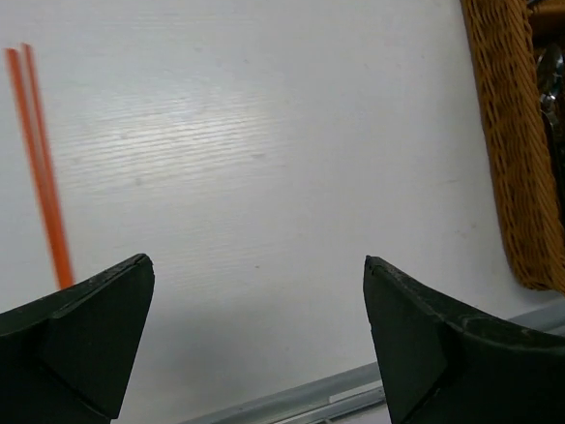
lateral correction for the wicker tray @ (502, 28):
right
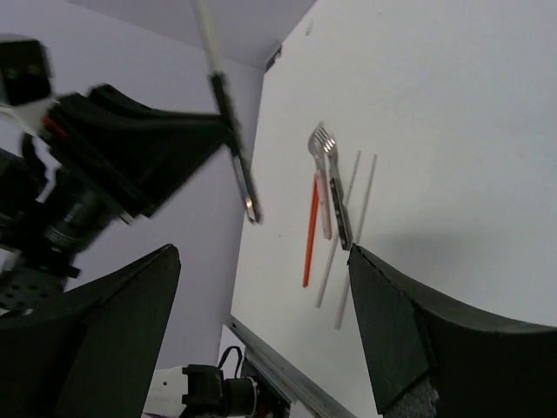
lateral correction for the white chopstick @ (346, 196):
right
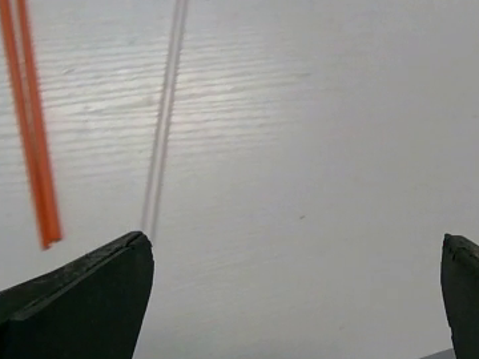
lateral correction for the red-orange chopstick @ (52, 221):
left
